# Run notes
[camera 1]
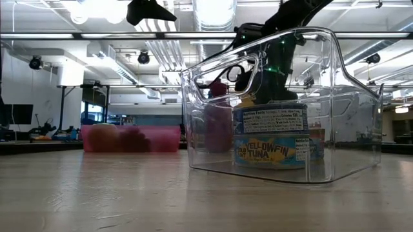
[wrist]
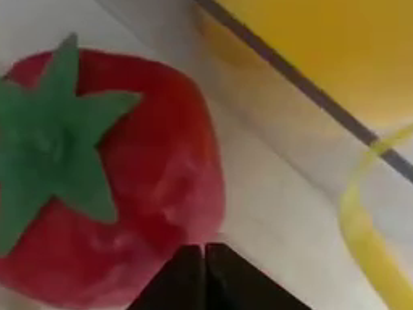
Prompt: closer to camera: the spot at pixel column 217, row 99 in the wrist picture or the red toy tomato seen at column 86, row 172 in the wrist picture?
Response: The red toy tomato seen at column 86, row 172 in the wrist picture

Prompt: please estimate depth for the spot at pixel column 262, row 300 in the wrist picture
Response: 7.8 cm

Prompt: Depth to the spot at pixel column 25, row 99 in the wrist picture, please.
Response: 11.0 cm

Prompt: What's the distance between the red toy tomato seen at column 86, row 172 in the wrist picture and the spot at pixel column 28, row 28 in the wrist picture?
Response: 8.2 cm

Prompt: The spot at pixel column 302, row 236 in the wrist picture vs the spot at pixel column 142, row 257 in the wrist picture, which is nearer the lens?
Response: The spot at pixel column 142, row 257 in the wrist picture

